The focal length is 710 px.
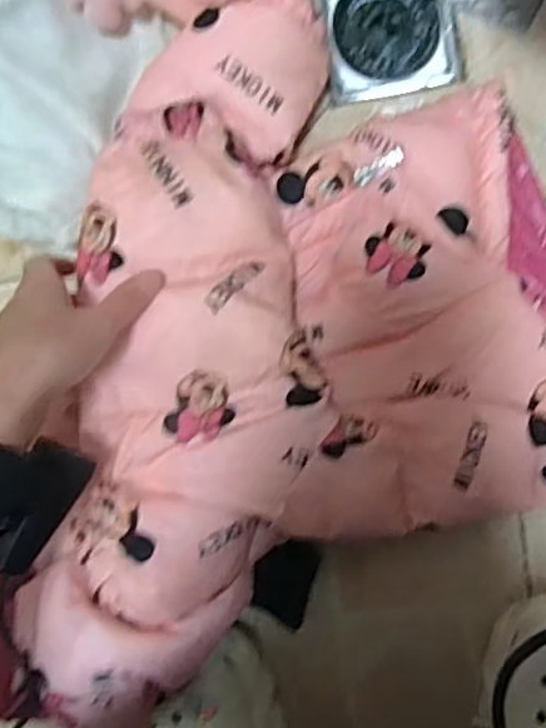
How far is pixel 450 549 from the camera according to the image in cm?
53.9

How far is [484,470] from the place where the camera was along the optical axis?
457mm

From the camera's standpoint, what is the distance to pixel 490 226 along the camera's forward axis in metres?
0.486

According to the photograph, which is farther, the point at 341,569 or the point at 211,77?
the point at 341,569

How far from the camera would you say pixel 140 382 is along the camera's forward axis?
45.4 cm

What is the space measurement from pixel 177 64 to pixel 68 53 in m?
0.087

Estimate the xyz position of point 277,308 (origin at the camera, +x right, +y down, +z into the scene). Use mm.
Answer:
(4, -35, 456)

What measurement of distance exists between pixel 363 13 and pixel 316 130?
0.097m

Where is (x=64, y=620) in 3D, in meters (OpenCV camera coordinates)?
(-0.129, 0.162, 0.464)

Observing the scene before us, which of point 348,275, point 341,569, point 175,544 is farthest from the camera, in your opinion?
point 341,569

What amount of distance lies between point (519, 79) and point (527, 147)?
52 mm

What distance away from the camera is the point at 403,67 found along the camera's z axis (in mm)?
537

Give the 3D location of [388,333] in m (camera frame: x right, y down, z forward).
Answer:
(0.082, -0.021, 0.487)

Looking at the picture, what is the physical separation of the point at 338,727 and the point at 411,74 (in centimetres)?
51.6

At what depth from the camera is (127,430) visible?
450mm

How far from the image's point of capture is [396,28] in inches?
21.08

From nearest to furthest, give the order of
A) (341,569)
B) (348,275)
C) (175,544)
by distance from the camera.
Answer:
(175,544) → (348,275) → (341,569)

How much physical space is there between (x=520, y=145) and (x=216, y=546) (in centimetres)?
35.4

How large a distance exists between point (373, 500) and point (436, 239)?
0.182 m

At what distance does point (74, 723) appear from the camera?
455 mm

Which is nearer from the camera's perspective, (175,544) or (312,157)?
(175,544)

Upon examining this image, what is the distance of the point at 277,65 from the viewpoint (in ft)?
1.562

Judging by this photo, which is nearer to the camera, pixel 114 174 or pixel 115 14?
pixel 114 174
